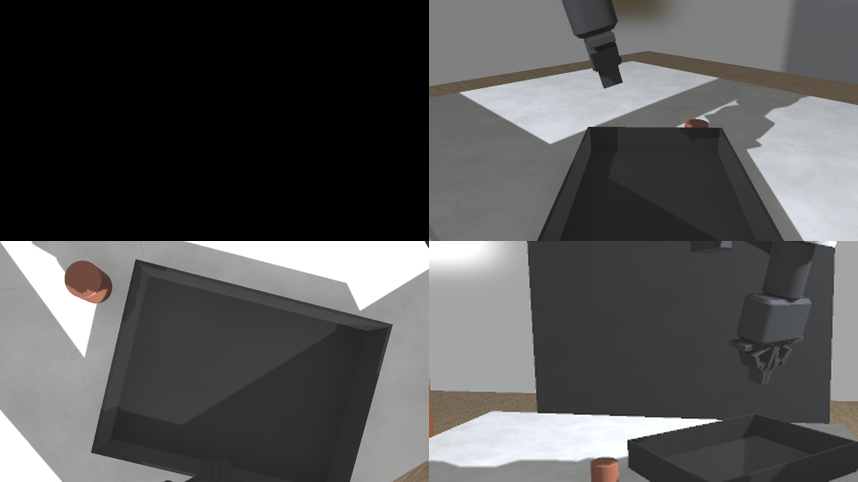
**What distance is the tray @ [239, 384] from the camera at?
Options: 45 cm | 26 cm**
26 cm

**I want to know how far the cylinder @ [87, 282] is from the camera.
Options: 24 cm | 16 cm**
24 cm

**The spot at pixel [174, 393] — depth?
Options: 15 cm | 26 cm**
26 cm

**Estimate the distance between the camera and the spot at pixel [29, 370].
Options: 47 cm | 27 cm | 83 cm | 15 cm**
27 cm

**Depth of the spot at pixel [259, 333] from the viewer?
Options: 45 cm | 26 cm | 78 cm**
26 cm

**I need the actual distance from the cylinder @ [87, 282] to the spot at pixel [218, 397], not the on-screen one.
Options: 32 cm | 11 cm | 22 cm | 16 cm**
16 cm

**From this vantage point, how far off is the spot at pixel [245, 308]?
Options: 14 cm | 26 cm**
26 cm

